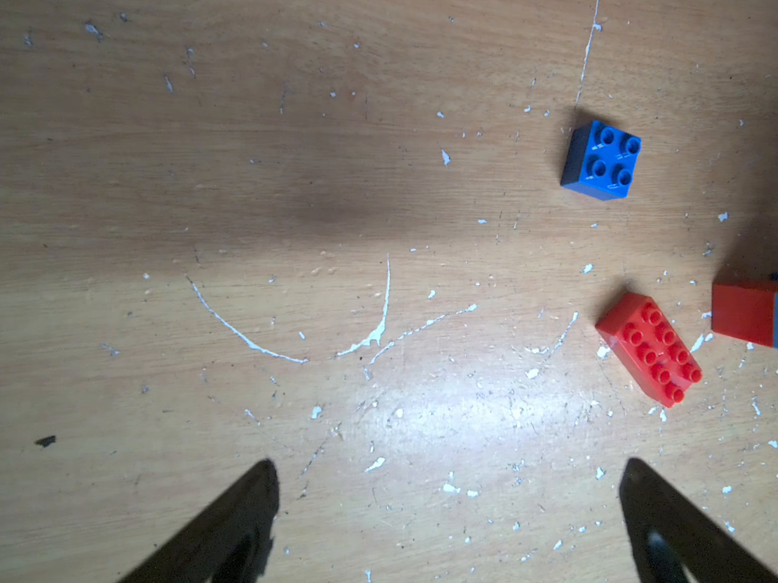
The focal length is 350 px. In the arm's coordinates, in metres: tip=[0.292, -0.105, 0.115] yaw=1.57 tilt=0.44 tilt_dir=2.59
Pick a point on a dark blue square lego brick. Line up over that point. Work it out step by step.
Dark blue square lego brick: pixel (598, 173)
Going straight down, the gripper lands at: (390, 349)
Error right in the image ≈ 0.112 m
Error up in the image ≈ 0.092 m
Image right, in the arm's axes = (cos(yaw), sin(yaw)) = (cos(1.57), sin(1.57)) = (0.001, 1.000)
Image up, in the arm's axes = (-sin(yaw), cos(yaw)) = (-1.000, 0.001)
Move = error right · image right + error up · image up = 0.112 · (0.001, 1.000) + 0.092 · (-1.000, 0.001) = (-0.092, 0.112) m
Goal = tip + move = (0.292, -0.105) + (-0.092, 0.112) = (0.200, 0.007) m
Length of the move = √((-0.092)² + 0.112²) = 0.145 m
Lined up already (within 0.02 m)? 0.145 ≥ 0.02, so no
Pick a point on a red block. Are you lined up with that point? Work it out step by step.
Red block: pixel (636, 329)
Going straight down, the gripper lands at: (390, 349)
Error right in the image ≈ 0.142 m
Error up in the image ≈ 0.008 m
Image right, in the arm's axes = (cos(yaw), sin(yaw)) = (cos(1.57), sin(1.57)) = (0.001, 1.000)
Image up, in the arm's axes = (-sin(yaw), cos(yaw)) = (-1.000, 0.001)
Move = error right · image right + error up · image up = 0.142 · (0.001, 1.000) + 0.008 · (-1.000, 0.001) = (-0.008, 0.142) m
Goal = tip + move = (0.292, -0.105) + (-0.008, 0.142) = (0.284, 0.037) m
Length of the move = √((-0.008)² + 0.142²) = 0.142 m
Lined up (within 0.02 m)? 0.142 ≥ 0.02, so no
